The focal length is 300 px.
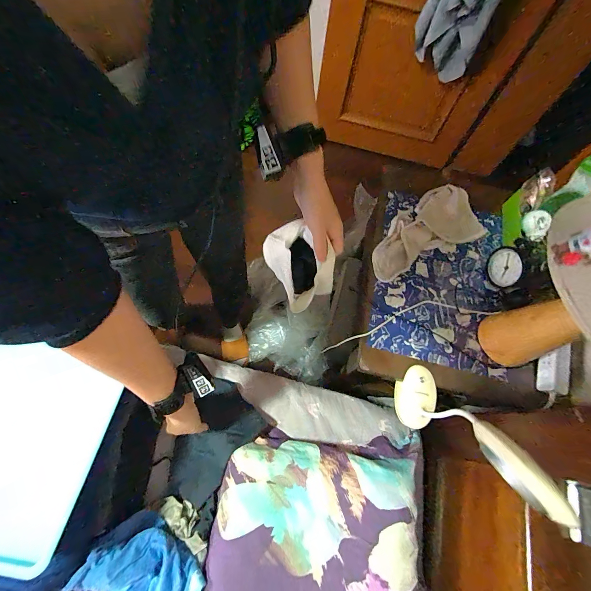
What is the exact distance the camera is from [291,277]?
1.651 feet

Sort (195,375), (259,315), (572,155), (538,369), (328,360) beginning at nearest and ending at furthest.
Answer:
(195,375)
(538,369)
(572,155)
(328,360)
(259,315)

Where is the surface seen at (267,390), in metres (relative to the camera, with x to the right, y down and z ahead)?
(-0.066, 0.220, 0.688)

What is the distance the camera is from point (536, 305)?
1.782 ft

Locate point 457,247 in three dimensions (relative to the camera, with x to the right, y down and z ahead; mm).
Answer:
(408, -121, 748)

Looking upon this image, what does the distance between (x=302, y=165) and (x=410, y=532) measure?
61.2 cm

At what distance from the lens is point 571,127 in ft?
2.490

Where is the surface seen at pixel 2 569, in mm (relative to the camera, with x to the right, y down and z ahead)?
(-368, 343, 372)

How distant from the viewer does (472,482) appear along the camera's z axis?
53.3 centimetres

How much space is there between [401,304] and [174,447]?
22.60 inches

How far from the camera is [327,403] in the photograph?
681 mm

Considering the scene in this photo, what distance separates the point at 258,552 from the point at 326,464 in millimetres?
170

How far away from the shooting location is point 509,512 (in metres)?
0.448

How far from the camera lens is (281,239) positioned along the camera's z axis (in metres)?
0.488

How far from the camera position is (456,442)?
1.924ft

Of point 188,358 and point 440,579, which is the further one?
point 440,579

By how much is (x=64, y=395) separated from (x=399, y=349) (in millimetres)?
676

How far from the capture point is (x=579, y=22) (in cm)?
72.3

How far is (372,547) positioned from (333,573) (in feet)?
0.247

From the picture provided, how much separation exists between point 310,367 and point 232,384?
509 mm

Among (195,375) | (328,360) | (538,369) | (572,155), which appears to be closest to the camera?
(195,375)

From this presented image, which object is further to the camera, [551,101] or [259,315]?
[259,315]

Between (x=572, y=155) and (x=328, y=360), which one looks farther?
(x=328, y=360)
